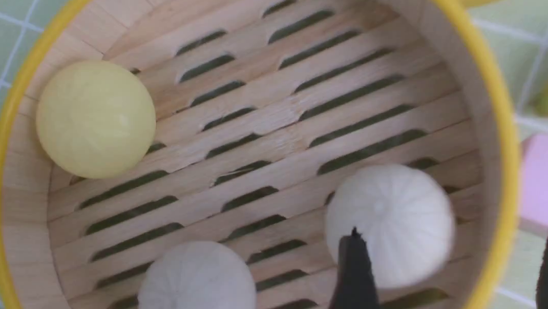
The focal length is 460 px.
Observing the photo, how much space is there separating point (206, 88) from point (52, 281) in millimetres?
125

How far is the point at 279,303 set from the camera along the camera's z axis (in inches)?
8.40

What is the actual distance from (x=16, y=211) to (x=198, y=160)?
0.092 m

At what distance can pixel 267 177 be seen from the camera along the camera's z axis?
222 millimetres

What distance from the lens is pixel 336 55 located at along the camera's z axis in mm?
216

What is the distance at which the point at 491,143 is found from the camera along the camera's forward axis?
0.174 metres

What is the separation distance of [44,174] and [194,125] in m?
0.084

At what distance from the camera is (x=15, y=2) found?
0.297 meters

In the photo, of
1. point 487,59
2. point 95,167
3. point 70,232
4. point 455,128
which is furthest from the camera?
point 70,232

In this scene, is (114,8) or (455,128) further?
(114,8)

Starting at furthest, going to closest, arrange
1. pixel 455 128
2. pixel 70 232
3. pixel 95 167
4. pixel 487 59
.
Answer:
pixel 70 232 > pixel 95 167 > pixel 455 128 > pixel 487 59

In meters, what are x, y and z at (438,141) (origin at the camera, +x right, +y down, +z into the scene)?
(0.071, -0.006, 0.202)

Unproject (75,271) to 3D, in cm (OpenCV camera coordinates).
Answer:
(-10.3, 6.0, 24.0)

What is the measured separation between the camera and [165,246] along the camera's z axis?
0.756 ft

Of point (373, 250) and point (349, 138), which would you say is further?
point (349, 138)

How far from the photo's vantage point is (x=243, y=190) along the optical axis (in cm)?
22.4

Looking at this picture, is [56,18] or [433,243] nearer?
[433,243]

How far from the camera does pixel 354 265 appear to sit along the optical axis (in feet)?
0.320

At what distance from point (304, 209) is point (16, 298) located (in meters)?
0.134

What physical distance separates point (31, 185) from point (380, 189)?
0.174 m

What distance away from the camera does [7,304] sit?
20.3 cm

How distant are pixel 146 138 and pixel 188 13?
0.221 feet

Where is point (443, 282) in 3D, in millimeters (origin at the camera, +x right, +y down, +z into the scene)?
(67, 50, 184)
